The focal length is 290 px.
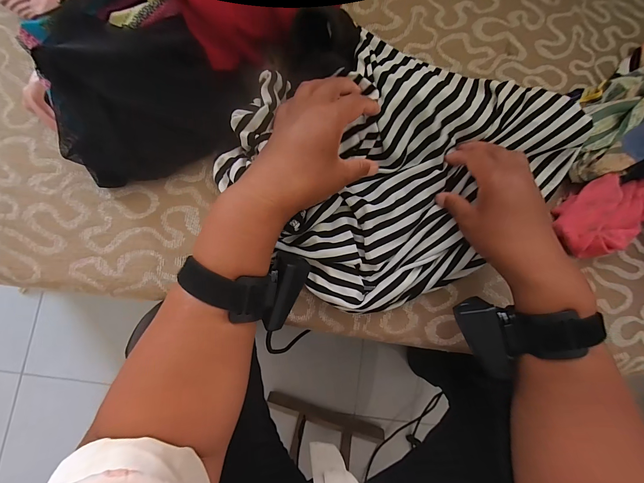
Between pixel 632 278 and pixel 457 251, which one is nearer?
pixel 457 251

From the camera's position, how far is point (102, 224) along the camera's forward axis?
1.066 ft

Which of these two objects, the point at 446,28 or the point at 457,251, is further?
the point at 446,28

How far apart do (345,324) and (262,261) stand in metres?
0.158

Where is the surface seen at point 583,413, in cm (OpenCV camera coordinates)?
(20.3, 13.4, 22.3)

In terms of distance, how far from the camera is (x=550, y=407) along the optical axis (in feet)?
0.784

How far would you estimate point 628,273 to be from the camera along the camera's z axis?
376 millimetres

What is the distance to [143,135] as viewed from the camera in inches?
11.03

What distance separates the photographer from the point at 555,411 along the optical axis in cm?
23.7

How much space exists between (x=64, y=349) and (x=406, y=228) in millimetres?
989

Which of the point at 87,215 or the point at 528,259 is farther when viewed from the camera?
the point at 87,215

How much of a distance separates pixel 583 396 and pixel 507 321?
0.070 metres

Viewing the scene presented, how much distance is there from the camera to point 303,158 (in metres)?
0.225

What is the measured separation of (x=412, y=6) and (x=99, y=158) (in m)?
0.423

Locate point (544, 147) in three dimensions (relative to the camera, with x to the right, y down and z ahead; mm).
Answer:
(256, -108, 332)

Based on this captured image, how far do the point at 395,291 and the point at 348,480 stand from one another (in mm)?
180

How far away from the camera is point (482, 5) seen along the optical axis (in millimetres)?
386

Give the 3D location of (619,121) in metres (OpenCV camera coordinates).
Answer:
(0.377, -0.153, 0.366)

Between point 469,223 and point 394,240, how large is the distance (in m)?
0.076

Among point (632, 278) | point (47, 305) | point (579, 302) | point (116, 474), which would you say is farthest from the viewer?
point (47, 305)

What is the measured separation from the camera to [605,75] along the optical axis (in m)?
0.403

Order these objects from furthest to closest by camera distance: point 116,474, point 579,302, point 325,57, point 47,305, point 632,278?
1. point 47,305
2. point 632,278
3. point 325,57
4. point 579,302
5. point 116,474

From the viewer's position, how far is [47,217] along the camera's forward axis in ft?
1.077
